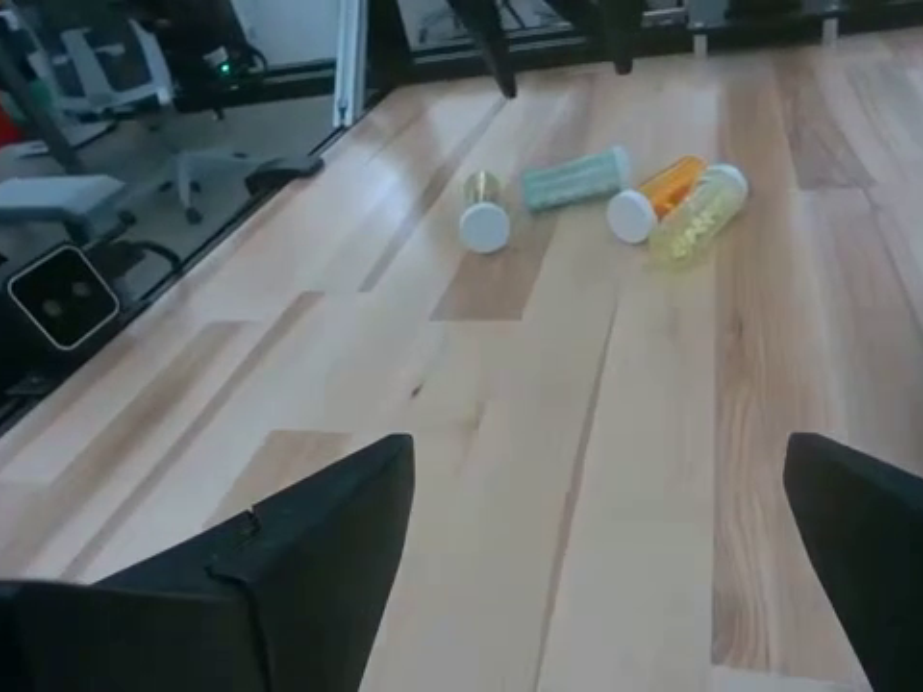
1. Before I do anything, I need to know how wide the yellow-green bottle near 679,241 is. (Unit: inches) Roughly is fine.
1 in
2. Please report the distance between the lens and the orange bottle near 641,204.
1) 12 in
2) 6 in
1) 12 in
